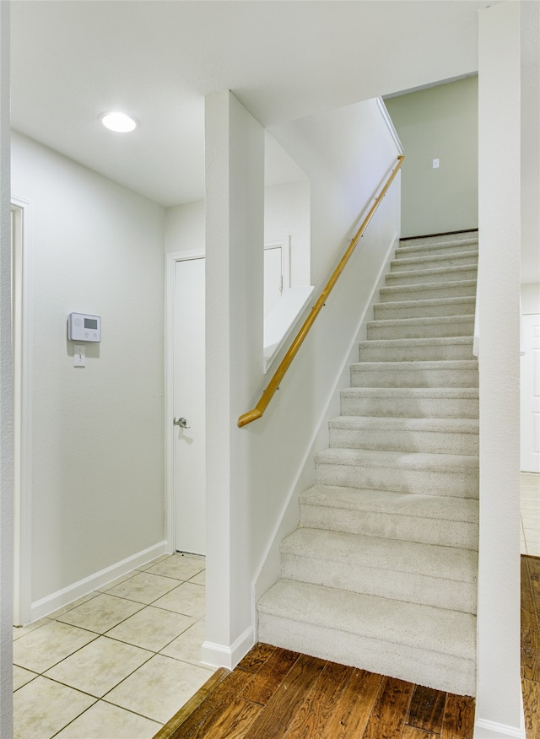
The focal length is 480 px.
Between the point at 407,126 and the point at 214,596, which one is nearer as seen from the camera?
the point at 214,596

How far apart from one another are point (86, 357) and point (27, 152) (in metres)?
1.09

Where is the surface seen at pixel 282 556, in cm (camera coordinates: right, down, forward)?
(6, 94, 242)

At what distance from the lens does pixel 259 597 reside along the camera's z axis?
7.24 ft

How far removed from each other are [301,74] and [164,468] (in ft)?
8.34

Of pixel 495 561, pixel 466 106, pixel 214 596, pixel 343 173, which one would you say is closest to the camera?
pixel 495 561

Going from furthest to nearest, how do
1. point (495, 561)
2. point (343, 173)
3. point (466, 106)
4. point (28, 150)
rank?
point (466, 106), point (343, 173), point (28, 150), point (495, 561)

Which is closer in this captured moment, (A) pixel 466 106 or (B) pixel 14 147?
(B) pixel 14 147

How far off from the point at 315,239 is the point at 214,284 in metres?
1.15

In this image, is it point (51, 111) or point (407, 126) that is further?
point (407, 126)

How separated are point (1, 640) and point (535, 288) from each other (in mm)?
6527

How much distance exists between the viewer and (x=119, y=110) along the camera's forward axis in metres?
2.13

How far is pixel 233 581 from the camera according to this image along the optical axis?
2014mm

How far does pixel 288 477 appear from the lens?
2.58 m

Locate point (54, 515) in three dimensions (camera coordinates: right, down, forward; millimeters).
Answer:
(-1144, 777, 2539)

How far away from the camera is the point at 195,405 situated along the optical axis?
331 centimetres

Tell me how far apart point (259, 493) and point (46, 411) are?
1.20 meters

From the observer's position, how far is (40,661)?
6.79 ft

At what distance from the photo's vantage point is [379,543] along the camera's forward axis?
7.70 feet

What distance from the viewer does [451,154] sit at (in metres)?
5.93

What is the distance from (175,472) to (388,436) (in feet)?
4.89

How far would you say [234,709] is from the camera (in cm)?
175

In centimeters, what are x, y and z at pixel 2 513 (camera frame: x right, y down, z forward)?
(-52, 28, 93)
